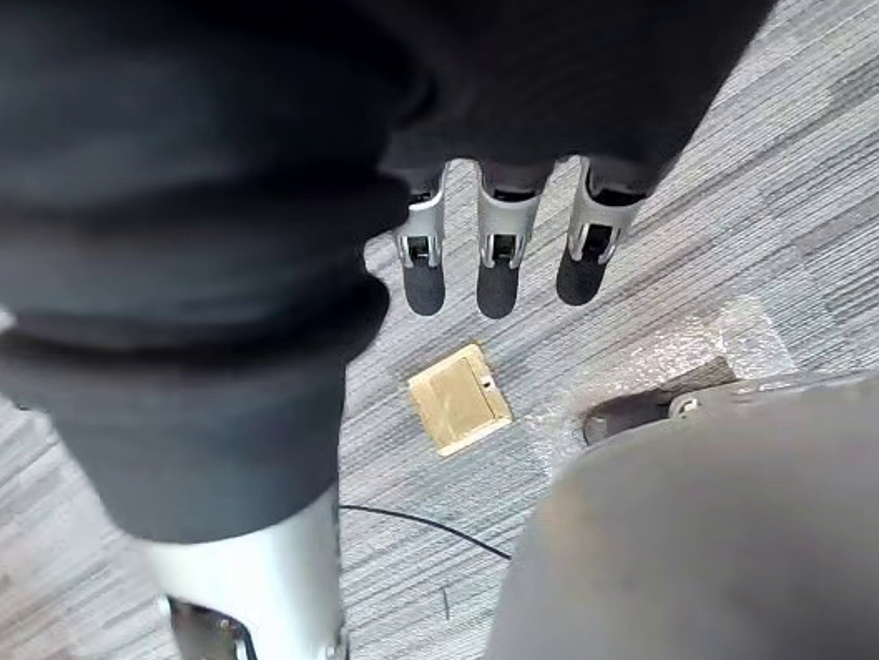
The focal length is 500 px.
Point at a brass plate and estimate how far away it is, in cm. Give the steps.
Position in the image: (459, 401)
Edges: (439, 361), (478, 439)
Span in pixels = √((478 - 439)² + (439 - 361)²) = 87 px
Physical span ≈ 11.1 cm
Depth = focal length · physical span / span in pixels = 500 · 11.1 / 87 = 63.8 cm
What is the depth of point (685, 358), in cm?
56.8
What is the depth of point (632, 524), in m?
0.15
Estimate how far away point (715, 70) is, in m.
0.07
